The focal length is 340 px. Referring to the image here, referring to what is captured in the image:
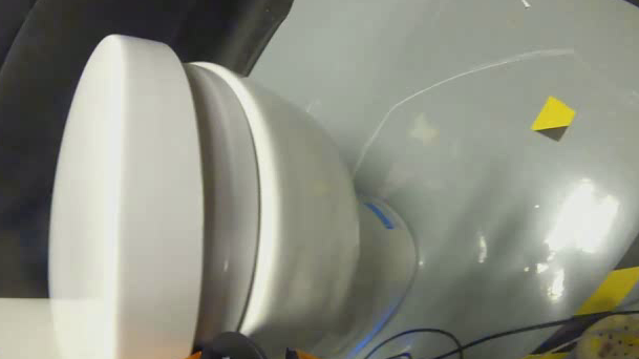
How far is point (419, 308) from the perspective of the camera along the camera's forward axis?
1.212 ft

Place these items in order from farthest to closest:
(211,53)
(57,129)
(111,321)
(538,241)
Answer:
(211,53) > (57,129) > (538,241) > (111,321)

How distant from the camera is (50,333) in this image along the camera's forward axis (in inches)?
11.68

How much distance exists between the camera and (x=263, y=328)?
133mm

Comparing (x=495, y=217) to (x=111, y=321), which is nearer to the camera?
(x=111, y=321)

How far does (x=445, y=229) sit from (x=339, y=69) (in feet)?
1.14

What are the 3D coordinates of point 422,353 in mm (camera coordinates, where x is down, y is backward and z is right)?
(222, -341, 131)

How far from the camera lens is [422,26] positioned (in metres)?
0.47

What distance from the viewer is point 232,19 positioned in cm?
72.7

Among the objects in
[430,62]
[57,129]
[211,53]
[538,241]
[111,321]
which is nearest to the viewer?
[111,321]

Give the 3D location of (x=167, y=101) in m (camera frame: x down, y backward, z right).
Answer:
(-0.037, -0.125, -0.059)

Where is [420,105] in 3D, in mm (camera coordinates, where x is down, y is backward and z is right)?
(-116, -448, 140)

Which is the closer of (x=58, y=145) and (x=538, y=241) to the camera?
(x=538, y=241)

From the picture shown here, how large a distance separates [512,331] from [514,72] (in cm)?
34.1

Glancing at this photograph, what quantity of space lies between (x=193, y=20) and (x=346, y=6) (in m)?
0.34

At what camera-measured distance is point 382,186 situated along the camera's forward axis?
0.46 meters

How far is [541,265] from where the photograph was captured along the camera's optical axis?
11.74 inches

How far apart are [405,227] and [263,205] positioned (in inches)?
11.70

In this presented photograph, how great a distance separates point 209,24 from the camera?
69.6 cm

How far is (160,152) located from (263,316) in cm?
8.7

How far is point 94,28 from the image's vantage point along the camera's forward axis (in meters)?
0.52

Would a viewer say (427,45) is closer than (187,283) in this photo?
No

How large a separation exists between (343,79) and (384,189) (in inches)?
9.07
